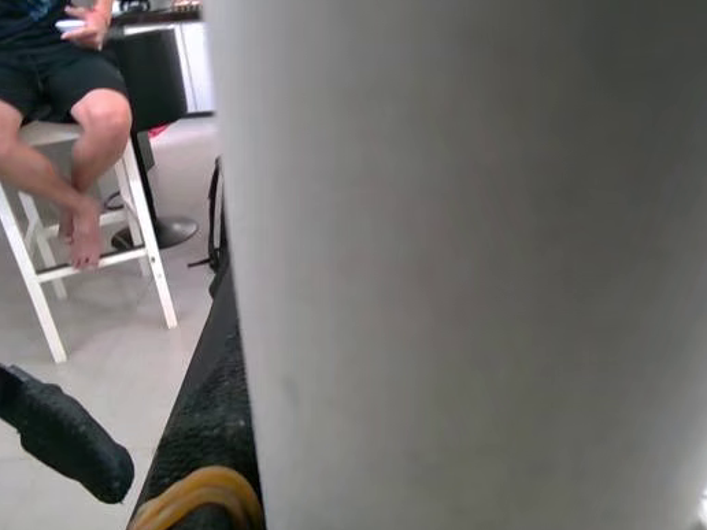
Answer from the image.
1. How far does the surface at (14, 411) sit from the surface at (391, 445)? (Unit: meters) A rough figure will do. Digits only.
0.20
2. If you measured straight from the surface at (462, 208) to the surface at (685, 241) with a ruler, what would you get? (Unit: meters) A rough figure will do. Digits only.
0.02
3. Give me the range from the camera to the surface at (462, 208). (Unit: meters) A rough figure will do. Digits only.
0.04
